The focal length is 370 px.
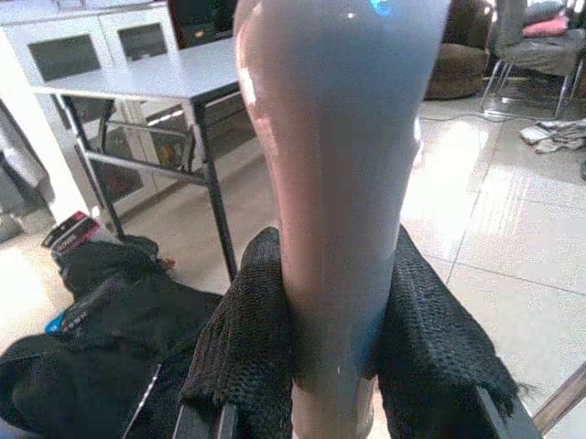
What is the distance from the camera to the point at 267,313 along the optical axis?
64 millimetres

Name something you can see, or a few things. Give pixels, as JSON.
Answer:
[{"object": "broom handle", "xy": [339, 184]}]

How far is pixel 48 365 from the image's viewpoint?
0.615 meters

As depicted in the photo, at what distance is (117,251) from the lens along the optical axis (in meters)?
0.996

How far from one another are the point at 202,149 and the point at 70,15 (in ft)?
2.906

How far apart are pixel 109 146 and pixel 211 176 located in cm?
85.2

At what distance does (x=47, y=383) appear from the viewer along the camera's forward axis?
0.599 meters

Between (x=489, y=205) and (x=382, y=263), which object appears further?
(x=489, y=205)

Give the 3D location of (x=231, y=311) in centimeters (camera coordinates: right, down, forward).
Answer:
(-1.1, 1.5, 6.5)

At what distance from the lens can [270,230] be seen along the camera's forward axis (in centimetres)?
8.2

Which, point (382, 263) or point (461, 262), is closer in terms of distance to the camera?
point (382, 263)

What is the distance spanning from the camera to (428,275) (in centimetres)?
7.4

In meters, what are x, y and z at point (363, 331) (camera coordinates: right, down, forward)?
(0.012, 0.019, 0.065)

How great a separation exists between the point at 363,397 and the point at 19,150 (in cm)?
173.2

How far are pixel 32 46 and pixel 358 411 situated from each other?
154.7 centimetres

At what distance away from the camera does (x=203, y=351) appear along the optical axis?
0.206 feet

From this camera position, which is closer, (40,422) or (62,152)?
(40,422)

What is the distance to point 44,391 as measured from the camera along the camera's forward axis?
1.945 feet
